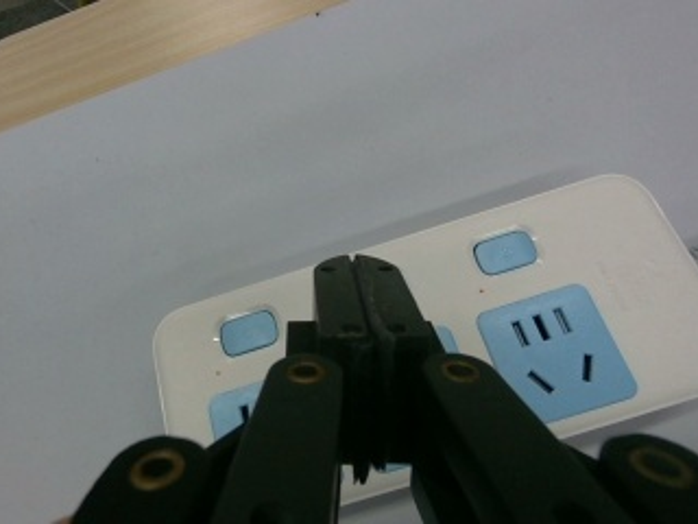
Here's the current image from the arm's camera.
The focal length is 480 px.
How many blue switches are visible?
Two blue switches
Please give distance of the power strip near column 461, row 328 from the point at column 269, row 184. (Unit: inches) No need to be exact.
4
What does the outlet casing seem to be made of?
It seems to be made of plastic.
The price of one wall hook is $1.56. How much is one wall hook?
One wall hook costs $1.56.
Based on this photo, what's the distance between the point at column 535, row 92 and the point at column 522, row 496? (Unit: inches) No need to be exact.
8
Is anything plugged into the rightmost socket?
No
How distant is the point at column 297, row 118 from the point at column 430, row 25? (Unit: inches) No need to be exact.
3
